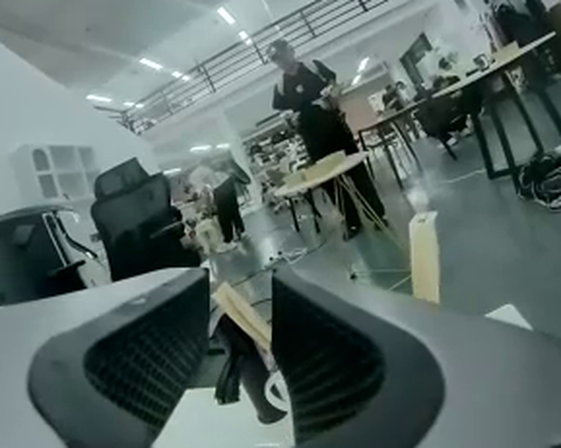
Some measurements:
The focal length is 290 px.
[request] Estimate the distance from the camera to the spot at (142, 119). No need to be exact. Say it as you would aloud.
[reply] six hundred sixty-six centimetres
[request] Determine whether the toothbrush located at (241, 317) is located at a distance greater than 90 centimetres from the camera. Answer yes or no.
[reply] no
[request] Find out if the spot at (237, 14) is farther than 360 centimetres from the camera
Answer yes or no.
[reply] yes
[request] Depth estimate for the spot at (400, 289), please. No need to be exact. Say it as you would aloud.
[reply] one hundred forty-eight centimetres
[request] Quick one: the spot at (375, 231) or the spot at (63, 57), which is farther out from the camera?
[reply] the spot at (63, 57)
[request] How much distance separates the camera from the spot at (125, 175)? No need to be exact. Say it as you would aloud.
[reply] one hundred fifty-seven centimetres
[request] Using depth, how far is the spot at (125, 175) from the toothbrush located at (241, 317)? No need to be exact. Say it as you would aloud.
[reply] one hundred fifty-one centimetres
